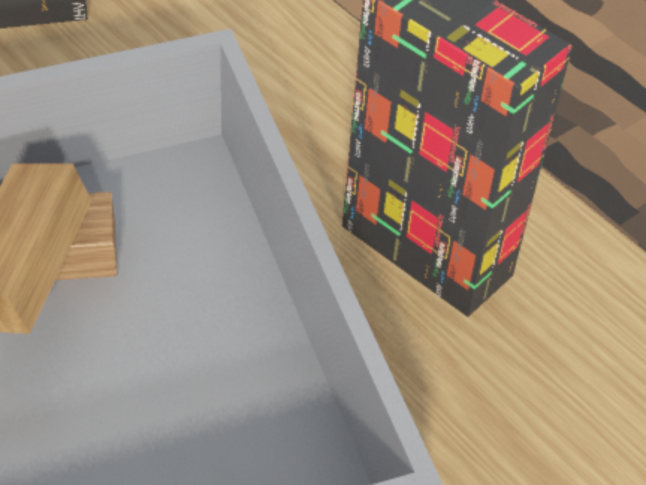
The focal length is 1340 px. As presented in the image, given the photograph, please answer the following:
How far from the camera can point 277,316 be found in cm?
70.5

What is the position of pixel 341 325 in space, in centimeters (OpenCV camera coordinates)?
(0.9, 3.9, 62.6)

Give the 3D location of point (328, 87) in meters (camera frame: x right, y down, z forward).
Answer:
(0.003, -0.095, 0.822)

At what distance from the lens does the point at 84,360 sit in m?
0.681

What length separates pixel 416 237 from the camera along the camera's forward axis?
27.74 inches

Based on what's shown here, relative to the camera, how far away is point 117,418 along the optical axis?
0.660m

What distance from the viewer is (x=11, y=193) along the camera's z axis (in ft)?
2.216

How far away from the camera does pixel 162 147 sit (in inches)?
30.67

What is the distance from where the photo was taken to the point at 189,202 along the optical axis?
2.470 ft

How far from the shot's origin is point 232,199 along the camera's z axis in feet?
2.480

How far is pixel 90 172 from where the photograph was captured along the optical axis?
0.764m

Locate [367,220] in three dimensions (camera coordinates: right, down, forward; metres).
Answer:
(0.024, -0.012, 0.729)
